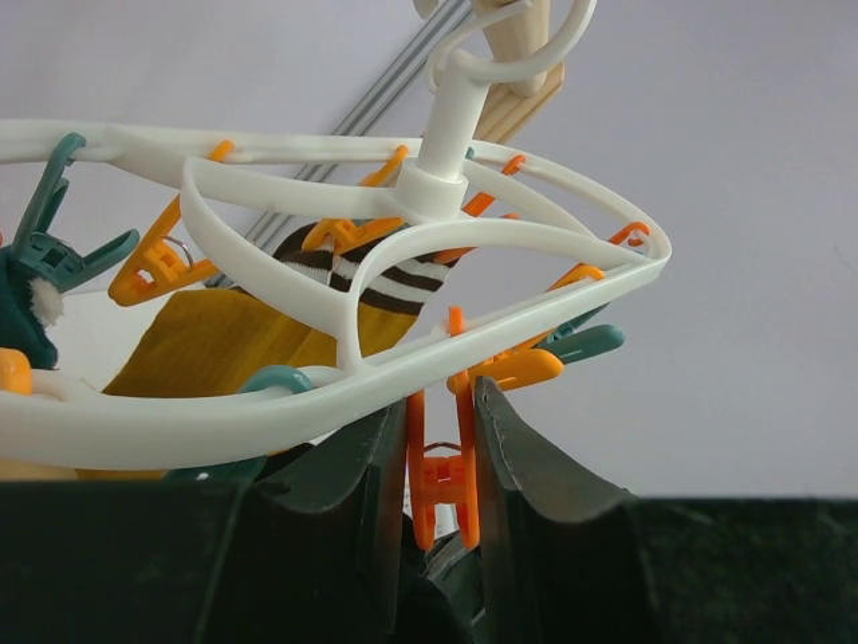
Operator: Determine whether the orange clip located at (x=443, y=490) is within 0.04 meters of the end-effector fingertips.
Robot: yep
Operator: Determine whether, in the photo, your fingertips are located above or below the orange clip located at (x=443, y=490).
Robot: above
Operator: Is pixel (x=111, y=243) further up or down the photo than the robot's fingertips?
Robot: up
